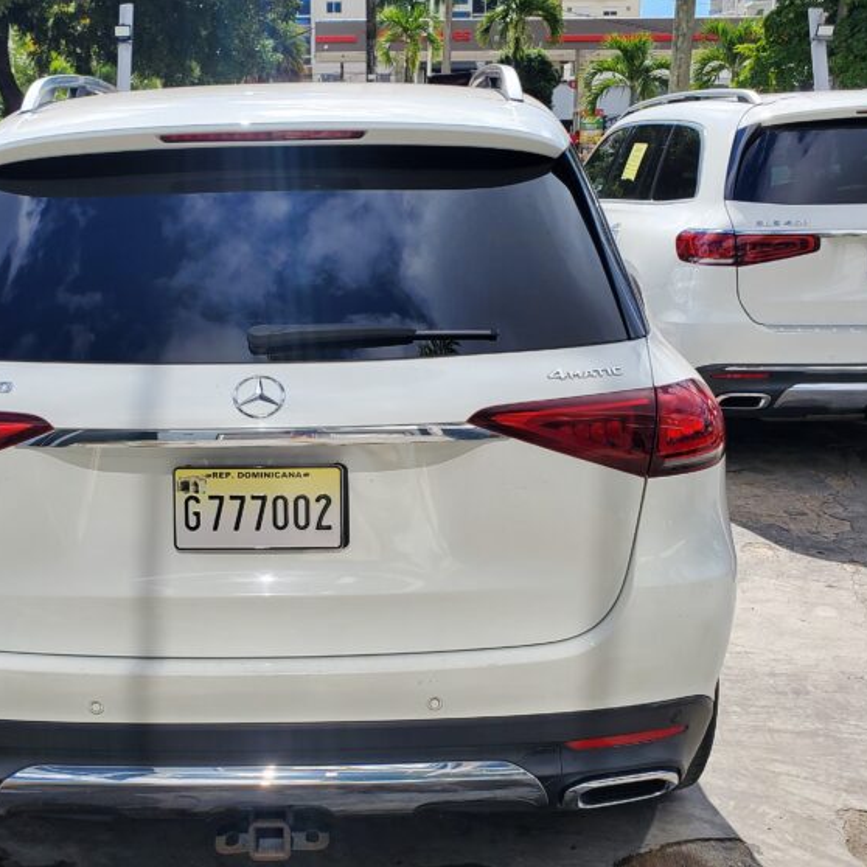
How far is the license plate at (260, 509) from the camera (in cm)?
217.0
